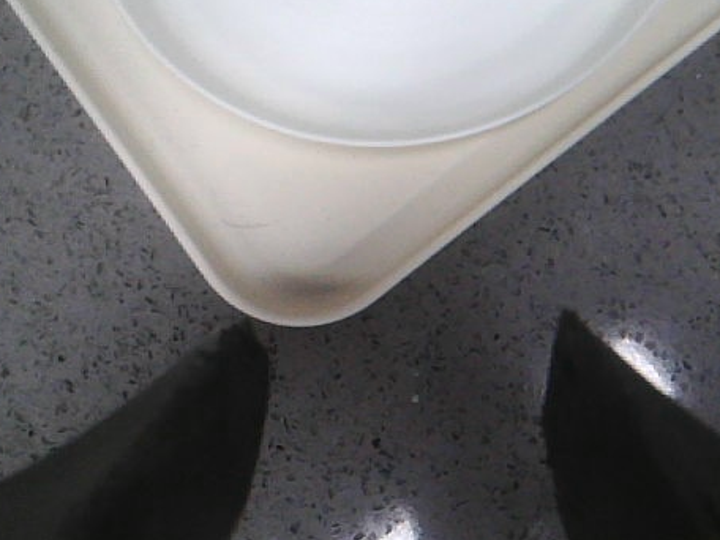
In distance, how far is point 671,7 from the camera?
0.23 m

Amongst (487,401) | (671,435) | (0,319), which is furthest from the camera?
(0,319)

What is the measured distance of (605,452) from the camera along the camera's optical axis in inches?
3.88

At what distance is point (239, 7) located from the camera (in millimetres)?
243

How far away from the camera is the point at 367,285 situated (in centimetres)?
22.6

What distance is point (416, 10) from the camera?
0.771 ft

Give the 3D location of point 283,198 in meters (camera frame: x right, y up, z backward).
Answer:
(-0.023, 0.022, -0.234)

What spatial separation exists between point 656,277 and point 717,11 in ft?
0.27

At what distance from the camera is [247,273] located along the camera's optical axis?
0.23 meters

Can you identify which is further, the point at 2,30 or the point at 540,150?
the point at 2,30

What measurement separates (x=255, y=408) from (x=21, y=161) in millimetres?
163

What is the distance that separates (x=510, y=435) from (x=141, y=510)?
0.484 feet

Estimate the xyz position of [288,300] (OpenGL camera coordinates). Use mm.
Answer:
(-21, -9, -227)

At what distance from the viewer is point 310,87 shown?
236 mm

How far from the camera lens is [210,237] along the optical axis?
0.764 feet

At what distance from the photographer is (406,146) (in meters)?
0.23

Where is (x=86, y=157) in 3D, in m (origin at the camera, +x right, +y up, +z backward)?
(-0.085, 0.036, -0.247)

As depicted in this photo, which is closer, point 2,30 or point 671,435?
point 671,435

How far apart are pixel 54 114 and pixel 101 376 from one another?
0.08 meters

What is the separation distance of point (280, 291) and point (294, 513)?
0.06 m

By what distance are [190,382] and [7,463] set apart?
16.2cm

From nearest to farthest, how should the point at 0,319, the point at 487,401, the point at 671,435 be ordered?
the point at 671,435 < the point at 487,401 < the point at 0,319
